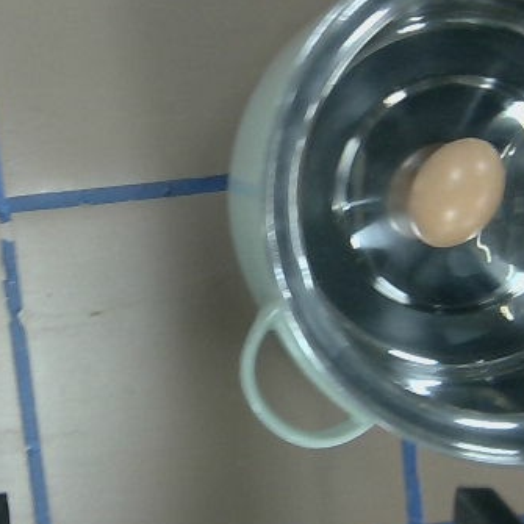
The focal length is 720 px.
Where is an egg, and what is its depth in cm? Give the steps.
Pixel: (455, 191)
Opposite edges: (416, 232), (495, 152)
Apparent size = sqrt((495 - 416)^2 + (232 - 152)^2) = 112 px
Real size: about 5.8 cm
Depth = focal length * real size / apparent size = 720 * 5.8 / 112 = 37.3 cm
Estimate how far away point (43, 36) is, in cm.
44.5
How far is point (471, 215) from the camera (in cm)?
38.0
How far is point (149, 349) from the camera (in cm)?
46.4
